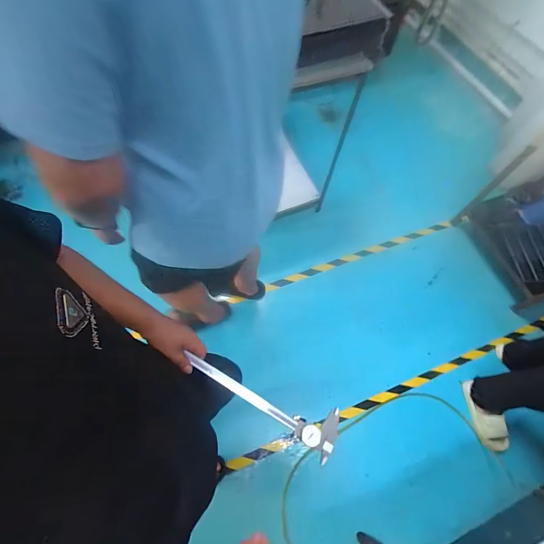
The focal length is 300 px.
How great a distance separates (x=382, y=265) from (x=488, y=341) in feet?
2.009

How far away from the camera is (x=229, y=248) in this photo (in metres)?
0.650

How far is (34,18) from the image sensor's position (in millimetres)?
256

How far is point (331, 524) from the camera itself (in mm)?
1124

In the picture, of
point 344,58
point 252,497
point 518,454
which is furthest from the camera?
point 518,454

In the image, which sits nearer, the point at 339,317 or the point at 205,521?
the point at 205,521

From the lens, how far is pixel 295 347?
1.381 meters

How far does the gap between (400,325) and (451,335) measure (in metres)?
0.267

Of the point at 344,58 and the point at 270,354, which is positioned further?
the point at 270,354

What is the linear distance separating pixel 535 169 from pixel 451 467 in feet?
4.529

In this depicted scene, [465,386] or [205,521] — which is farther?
[465,386]

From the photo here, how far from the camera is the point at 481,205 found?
5.213ft

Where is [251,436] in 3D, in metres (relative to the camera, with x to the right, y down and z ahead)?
(-0.080, 0.643, 1.189)

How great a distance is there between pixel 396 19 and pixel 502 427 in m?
2.336

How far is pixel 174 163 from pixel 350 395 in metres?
1.182

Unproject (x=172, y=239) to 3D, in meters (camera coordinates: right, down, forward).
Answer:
(-0.195, -0.064, 0.594)

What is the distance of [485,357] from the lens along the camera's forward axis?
1402 mm

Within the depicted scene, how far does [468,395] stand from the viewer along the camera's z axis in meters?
1.316

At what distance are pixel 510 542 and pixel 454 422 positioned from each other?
0.561 metres

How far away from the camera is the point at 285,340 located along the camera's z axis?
55.01 inches

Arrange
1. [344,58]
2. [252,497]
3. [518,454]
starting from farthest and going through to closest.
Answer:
[518,454]
[252,497]
[344,58]

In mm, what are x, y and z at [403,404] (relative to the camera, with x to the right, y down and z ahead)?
(560, 564, 1291)

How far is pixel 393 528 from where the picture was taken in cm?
106.2
